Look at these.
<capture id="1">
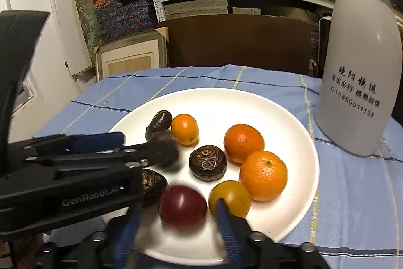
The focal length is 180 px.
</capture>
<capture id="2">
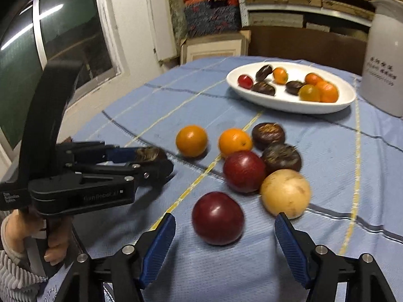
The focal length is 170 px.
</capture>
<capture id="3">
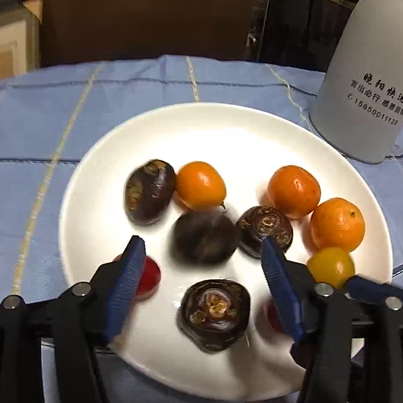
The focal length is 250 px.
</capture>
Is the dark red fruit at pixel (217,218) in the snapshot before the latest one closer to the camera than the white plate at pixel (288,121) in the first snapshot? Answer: yep
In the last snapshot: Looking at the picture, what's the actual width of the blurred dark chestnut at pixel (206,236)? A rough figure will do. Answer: 4cm
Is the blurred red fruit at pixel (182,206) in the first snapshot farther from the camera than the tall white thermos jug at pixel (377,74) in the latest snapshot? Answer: nope
